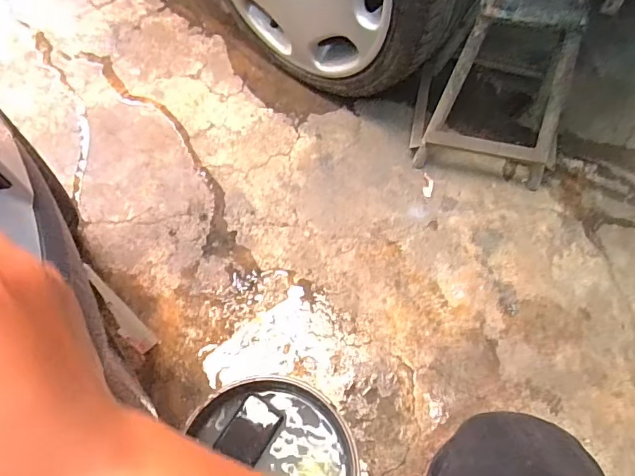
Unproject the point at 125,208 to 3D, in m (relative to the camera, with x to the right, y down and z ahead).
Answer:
(-0.411, -0.061, 1.020)

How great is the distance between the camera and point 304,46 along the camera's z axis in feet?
3.571

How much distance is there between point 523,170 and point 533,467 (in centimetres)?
77.4

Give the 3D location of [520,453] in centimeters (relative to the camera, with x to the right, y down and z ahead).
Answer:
(18.5, 19.8, 42.4)

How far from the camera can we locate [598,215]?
1.021 meters

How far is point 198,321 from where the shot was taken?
897 millimetres

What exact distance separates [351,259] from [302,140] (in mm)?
327

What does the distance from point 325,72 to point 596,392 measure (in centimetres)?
84.6

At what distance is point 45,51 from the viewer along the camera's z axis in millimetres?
1257

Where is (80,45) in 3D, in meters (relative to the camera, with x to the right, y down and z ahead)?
(-0.616, -0.497, 1.260)

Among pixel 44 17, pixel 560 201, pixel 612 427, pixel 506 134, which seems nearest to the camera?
pixel 612 427

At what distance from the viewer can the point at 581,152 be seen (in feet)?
3.760

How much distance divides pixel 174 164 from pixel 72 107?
0.320m

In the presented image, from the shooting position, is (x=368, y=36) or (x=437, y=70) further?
(x=437, y=70)

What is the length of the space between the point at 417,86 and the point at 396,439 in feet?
2.556

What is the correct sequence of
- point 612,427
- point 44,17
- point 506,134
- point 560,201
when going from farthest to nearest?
point 44,17 → point 506,134 → point 560,201 → point 612,427

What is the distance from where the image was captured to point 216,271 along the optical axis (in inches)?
37.27

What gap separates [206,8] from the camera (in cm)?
134.8

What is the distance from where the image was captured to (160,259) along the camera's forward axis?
0.958m

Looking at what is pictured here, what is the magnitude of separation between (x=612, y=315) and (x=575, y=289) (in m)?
0.079

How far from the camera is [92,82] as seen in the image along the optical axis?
1.206 meters

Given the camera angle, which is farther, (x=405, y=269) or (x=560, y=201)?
(x=560, y=201)
